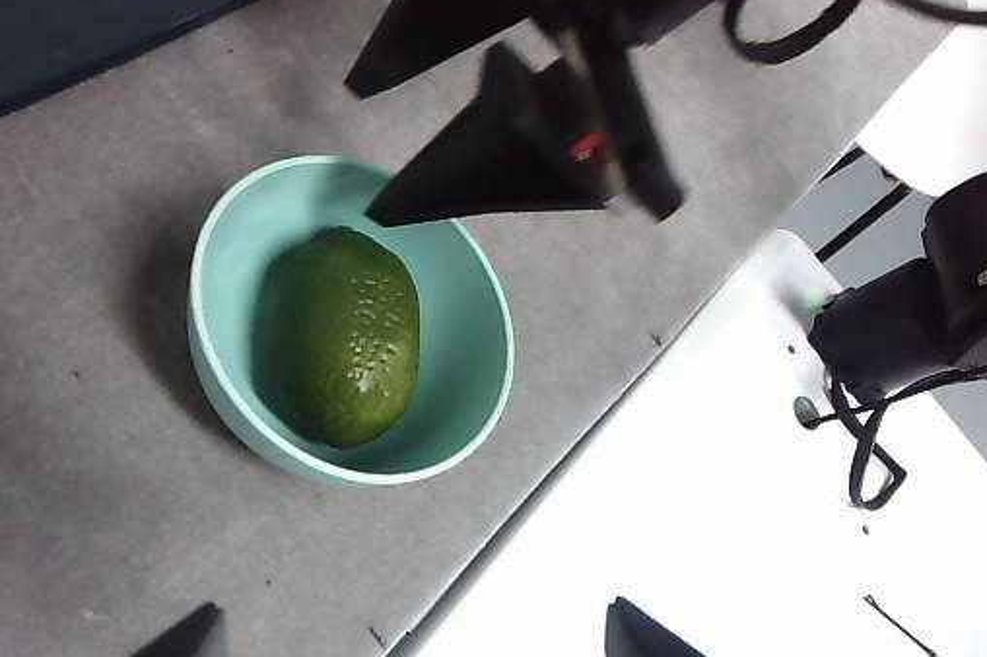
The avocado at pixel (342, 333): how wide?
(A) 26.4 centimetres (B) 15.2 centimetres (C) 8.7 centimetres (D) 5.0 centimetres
D
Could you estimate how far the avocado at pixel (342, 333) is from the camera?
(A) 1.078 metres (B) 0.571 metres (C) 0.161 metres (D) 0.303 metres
D
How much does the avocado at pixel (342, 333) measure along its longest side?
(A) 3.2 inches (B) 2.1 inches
A
